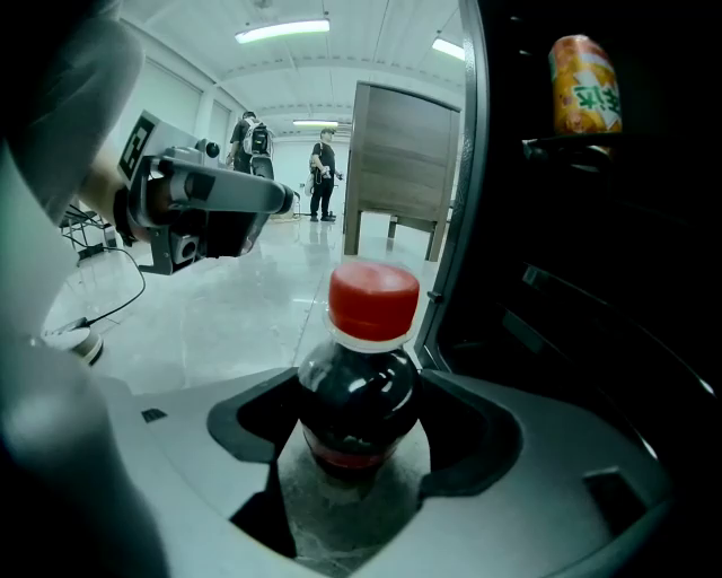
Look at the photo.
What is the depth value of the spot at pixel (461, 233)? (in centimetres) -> 13.8 cm
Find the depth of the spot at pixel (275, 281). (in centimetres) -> 42.6 cm
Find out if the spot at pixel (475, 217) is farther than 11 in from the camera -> no
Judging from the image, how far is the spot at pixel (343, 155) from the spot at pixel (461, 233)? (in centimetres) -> 593.3 cm
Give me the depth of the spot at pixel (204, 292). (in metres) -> 0.327 m
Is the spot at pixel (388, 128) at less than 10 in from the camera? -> no
